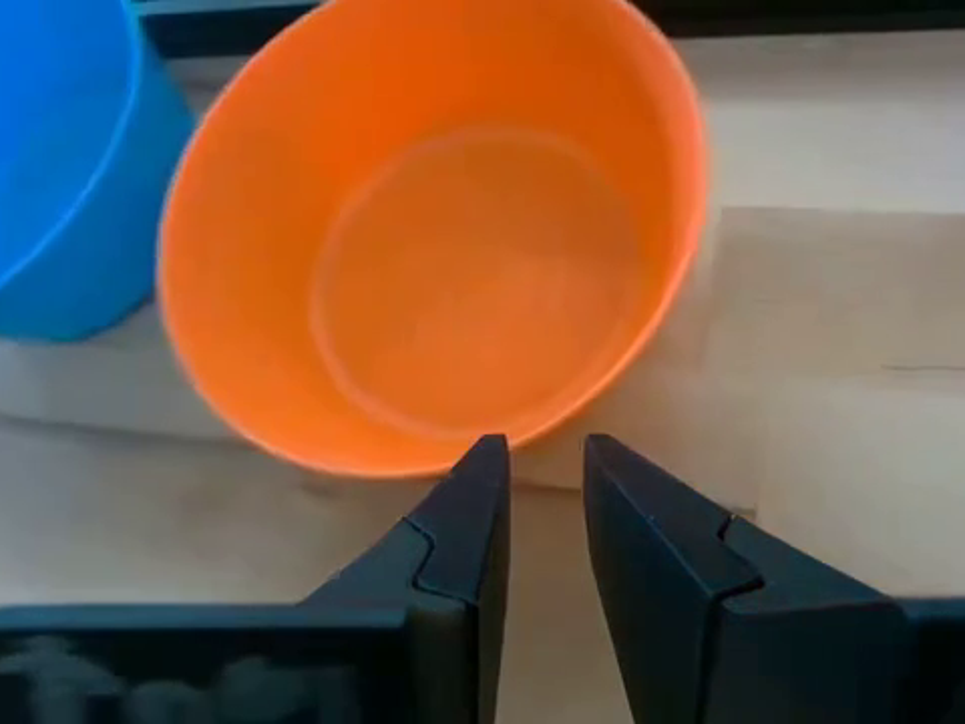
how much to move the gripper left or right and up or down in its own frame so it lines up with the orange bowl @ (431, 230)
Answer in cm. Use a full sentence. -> In the gripper's frame, pointing the fingers straight at the orange bowl @ (431, 230) calls for a shift of 2.9cm left and 2.5cm up.
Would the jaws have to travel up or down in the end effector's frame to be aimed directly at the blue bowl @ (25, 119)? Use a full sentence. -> In gripper coordinates, the vertical direction toward the blue bowl @ (25, 119) is up.
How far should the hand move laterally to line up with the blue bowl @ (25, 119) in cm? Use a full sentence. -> The side-to-side move that centers the gripper on the blue bowl @ (25, 119) is 16.9cm left.
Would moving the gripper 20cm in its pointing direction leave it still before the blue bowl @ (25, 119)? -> no
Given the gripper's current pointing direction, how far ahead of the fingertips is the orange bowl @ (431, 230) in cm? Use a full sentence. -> The forward distance from the fingertips along the gripper's pointing direction to the orange bowl @ (431, 230) is 8.7cm.
